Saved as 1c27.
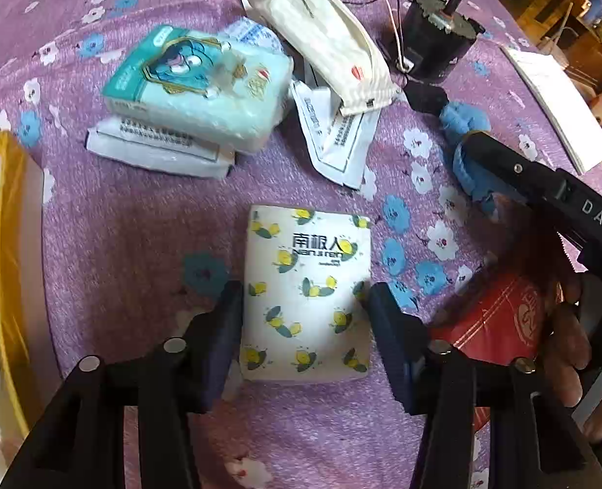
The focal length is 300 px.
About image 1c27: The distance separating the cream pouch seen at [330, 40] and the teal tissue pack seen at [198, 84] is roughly 7 cm.
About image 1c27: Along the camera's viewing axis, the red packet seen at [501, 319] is 13 cm out.
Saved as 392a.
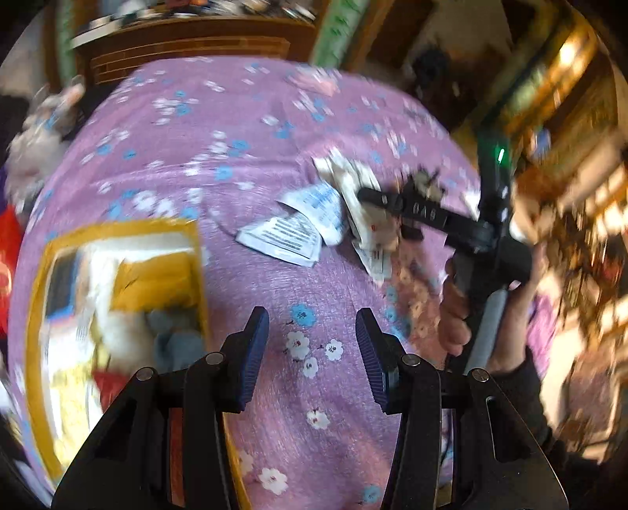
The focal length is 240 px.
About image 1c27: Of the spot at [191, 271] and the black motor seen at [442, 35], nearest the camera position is the spot at [191, 271].
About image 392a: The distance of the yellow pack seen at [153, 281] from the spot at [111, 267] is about 6 cm.
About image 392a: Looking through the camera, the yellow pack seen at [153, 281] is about 15 cm away.
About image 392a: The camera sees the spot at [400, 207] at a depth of 17 cm.
